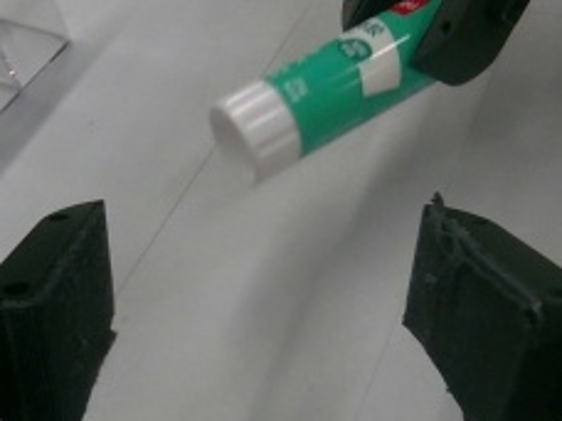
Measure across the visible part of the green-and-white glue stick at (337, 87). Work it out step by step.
Real span ≈ 5.9 cm
Opposite edges: (224, 149), (417, 44)
Span in the image = √((417 − 224)² + (149 − 44)²) = 220 px
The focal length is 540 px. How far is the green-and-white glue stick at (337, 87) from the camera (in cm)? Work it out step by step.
Distance from the camera = focal length × real span ÷ span in the image = 540 × 5.9 ÷ 220 = 14.5 cm
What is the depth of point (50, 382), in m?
0.080
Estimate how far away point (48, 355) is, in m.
0.078
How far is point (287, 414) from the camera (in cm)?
16.5
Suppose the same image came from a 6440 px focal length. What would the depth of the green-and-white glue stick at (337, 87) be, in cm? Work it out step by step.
Distance from the camera = focal length × real span ÷ span in the image = 6440 × 5.9 ÷ 220 = 172.7 cm
